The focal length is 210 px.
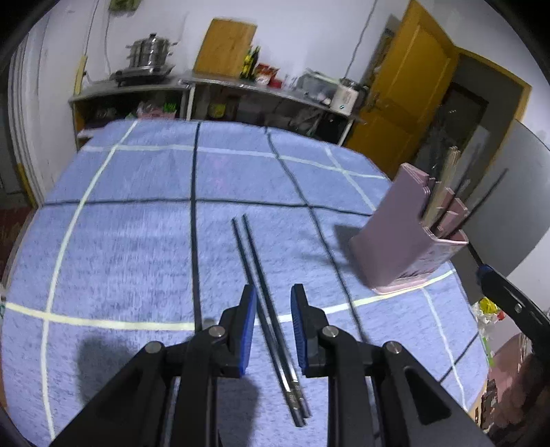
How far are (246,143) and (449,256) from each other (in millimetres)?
425

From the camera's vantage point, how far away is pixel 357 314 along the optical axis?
0.696 feet

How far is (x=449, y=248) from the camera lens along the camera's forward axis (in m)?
0.201

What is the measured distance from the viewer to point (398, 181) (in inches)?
8.25

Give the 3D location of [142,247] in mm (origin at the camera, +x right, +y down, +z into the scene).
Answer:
(-134, 12, 190)

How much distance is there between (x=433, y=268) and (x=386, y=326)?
0.428ft

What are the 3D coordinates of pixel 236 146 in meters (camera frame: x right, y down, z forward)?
(-0.070, -0.175, 0.388)

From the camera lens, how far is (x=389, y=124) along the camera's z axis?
1327 millimetres

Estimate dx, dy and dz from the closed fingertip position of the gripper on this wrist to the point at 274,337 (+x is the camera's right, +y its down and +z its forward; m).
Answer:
(0.003, 0.056, 0.044)

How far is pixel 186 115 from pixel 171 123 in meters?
0.714

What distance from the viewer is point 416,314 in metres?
0.234

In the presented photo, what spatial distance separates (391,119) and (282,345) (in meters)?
1.778

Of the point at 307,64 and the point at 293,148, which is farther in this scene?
the point at 307,64

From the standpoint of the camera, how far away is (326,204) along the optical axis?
0.334 metres

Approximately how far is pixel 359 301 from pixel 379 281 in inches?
1.61

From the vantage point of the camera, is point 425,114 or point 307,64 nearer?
point 307,64

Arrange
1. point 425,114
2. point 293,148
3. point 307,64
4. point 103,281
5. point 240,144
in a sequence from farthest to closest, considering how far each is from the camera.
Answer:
point 425,114 > point 307,64 > point 293,148 > point 240,144 > point 103,281

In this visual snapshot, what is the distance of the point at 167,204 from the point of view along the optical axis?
0.778 ft

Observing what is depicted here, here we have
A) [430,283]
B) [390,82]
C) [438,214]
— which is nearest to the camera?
[438,214]

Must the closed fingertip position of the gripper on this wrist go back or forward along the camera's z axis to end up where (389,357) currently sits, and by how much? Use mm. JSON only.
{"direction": "back", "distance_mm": 73}

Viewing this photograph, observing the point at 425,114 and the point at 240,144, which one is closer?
the point at 240,144

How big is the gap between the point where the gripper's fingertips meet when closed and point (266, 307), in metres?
0.070

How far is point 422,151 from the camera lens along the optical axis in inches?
105.82

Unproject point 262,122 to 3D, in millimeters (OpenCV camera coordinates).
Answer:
(-68, -822, 1373)

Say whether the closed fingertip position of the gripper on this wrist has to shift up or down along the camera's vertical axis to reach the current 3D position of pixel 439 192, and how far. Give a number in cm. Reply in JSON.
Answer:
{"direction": "up", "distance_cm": 7.6}

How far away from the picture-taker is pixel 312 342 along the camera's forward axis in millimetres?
72

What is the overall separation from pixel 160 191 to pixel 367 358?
280 millimetres
